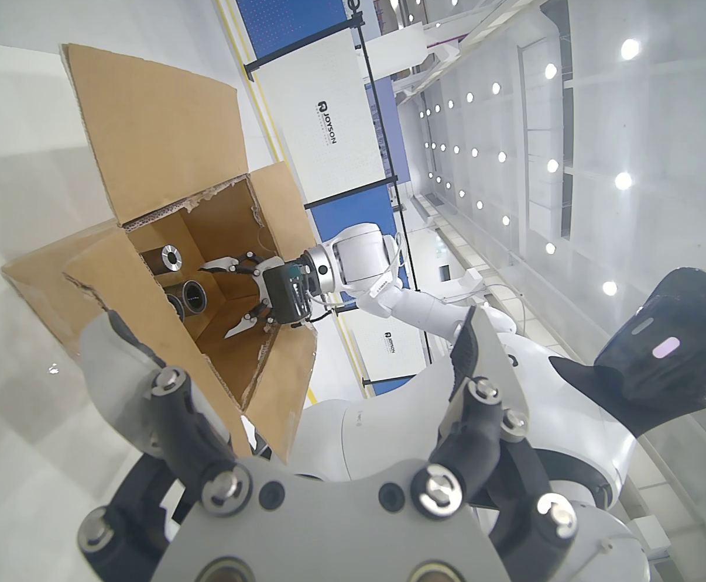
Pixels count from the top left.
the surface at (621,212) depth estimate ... 403.9 cm
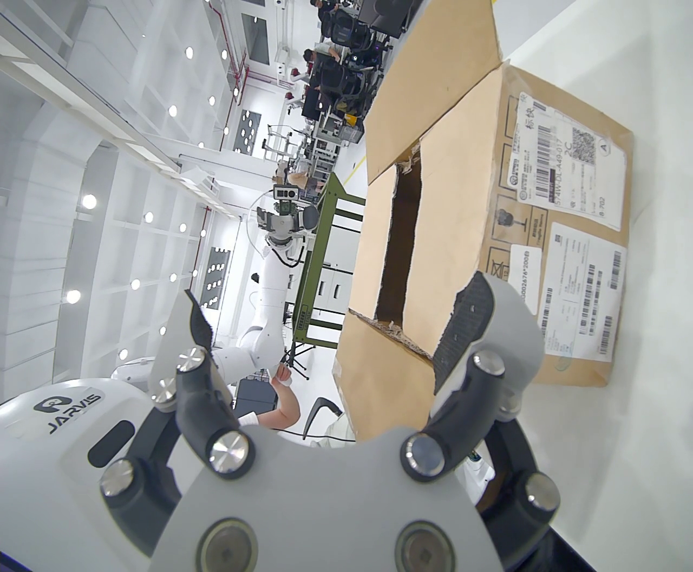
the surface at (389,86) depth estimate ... 35.6 cm
